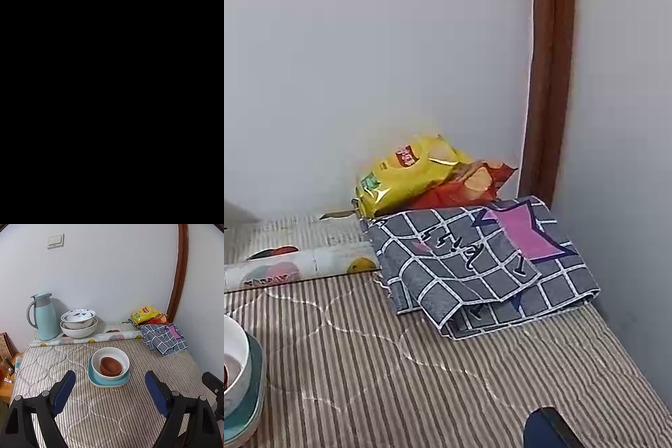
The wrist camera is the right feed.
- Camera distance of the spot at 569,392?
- 411 mm
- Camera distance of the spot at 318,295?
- 504 mm
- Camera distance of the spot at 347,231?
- 641 mm
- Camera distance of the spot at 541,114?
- 746 mm
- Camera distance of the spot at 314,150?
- 653 mm
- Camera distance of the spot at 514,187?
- 839 mm
